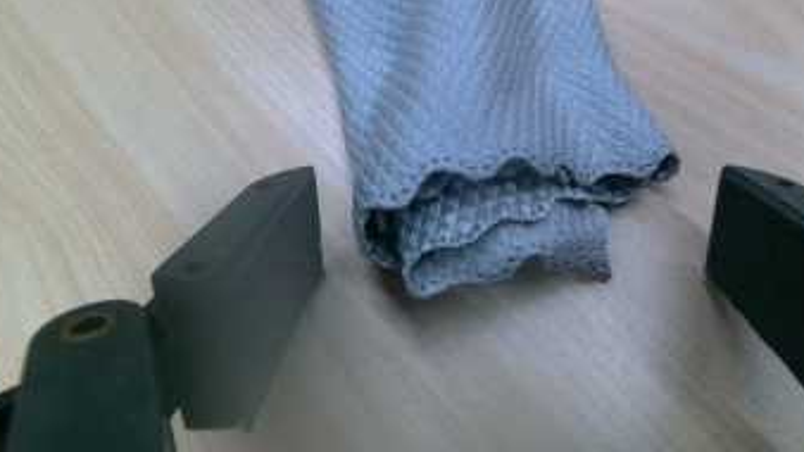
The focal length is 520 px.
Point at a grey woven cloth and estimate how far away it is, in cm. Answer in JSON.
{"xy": [505, 139], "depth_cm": 9.1}
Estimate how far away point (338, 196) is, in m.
0.115
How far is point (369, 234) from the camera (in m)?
0.092
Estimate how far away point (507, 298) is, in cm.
10.3
